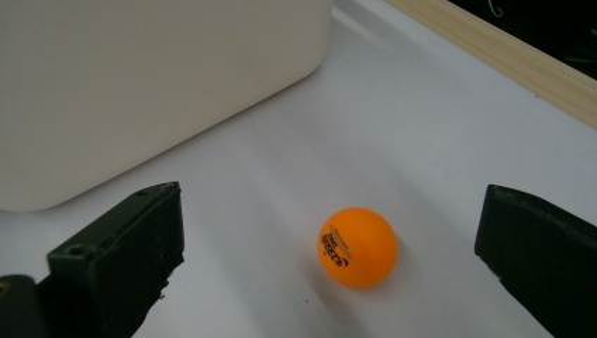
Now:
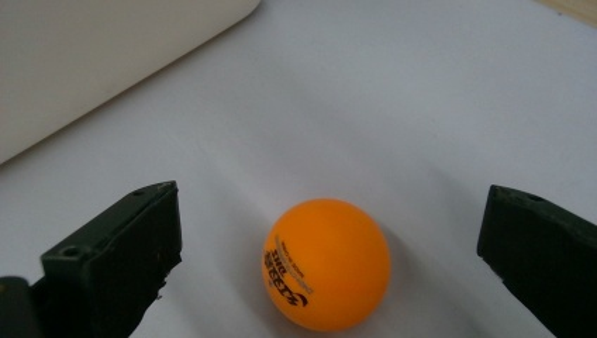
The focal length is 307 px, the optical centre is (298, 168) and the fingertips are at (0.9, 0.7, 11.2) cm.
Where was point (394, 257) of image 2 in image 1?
[400, 248]
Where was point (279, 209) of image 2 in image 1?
[318, 217]
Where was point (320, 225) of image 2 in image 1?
[358, 220]
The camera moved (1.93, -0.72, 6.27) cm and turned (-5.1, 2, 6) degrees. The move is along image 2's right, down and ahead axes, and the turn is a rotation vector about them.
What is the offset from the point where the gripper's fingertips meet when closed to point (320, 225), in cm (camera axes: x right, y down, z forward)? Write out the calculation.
In image 1: (358, 220)
Lens distortion: small
Without the rotation = (358, 220) rotated by (5.1, -2, -6) degrees = (350, 186)
Parallax in y = 186 - 225 = -39 px
Pixels from centre = 186 - 168 = 18 px
Depth = (focal length · move down - pixels from centre · move ahead) / parallax = (307 · (-0.72) - 18 · 6.27) / (-39) = (-221.04 - 112.86) / (-39) = -333.9 / (-39) = 8.6 cm
Right of the camera = (x - centre x) · depth / focal length = (320 - 298) · 8.6 / 307 = 0.6 cm
Down from the camera = (y - centre y) · depth / focal length = (225 - 168) · 8.6 / 307 = 1.6 cm
From the fingertips = (right, down, depth) - fingertips = (0.6, 1.6, 8.6) - (0.9, 0.7, 11.2) = (-0.3, 0.9, -2.6) cm
If I closed now, would that point be between the fingertips? maybe
